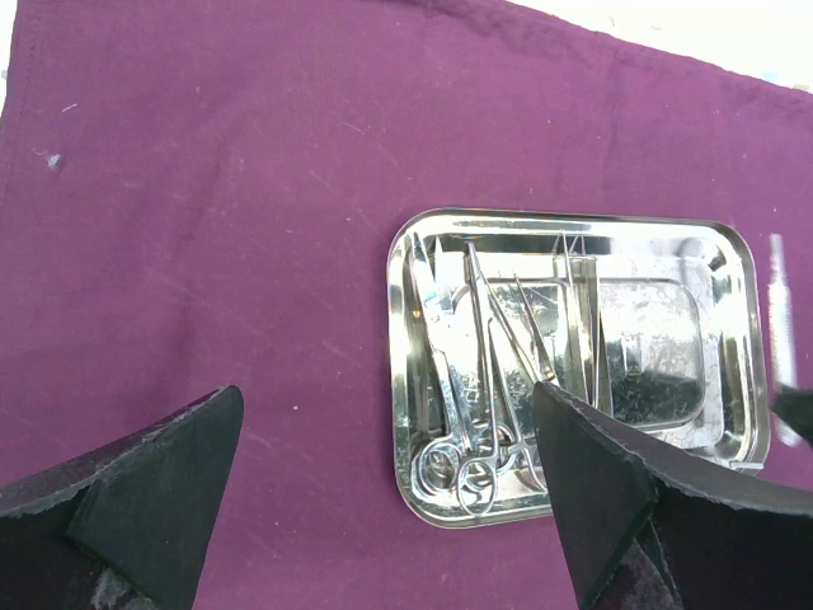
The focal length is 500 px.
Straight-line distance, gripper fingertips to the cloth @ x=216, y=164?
16.1 centimeters
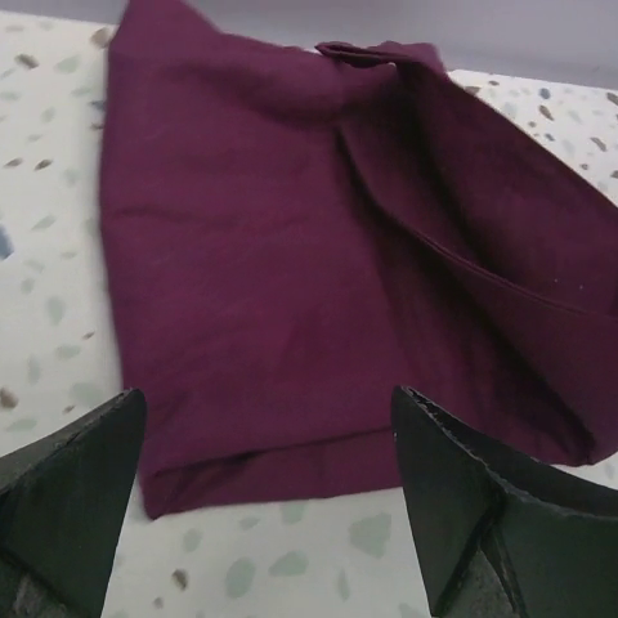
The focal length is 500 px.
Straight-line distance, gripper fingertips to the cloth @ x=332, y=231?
18.3 centimeters
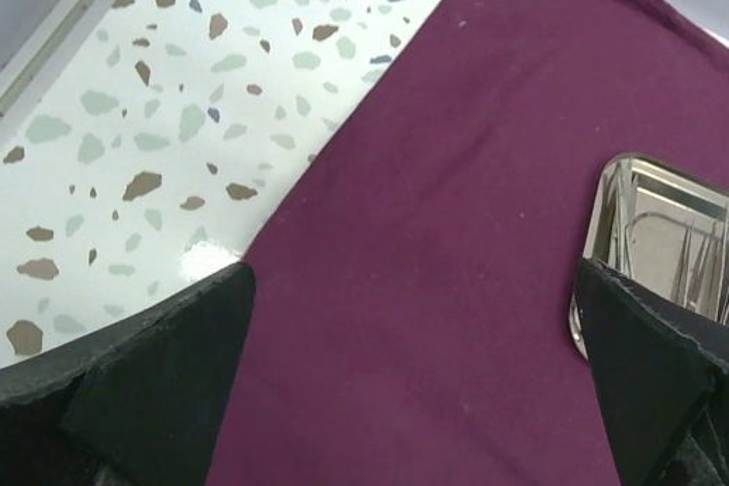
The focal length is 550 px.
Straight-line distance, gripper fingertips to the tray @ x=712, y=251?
35.0 centimeters
